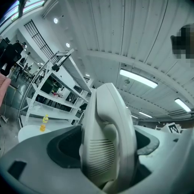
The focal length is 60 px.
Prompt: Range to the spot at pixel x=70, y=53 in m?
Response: 0.93 m

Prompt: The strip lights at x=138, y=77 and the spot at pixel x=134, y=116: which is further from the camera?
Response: the spot at pixel x=134, y=116

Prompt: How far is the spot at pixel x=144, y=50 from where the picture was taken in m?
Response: 0.86 m

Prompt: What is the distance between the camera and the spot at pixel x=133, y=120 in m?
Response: 5.36 m

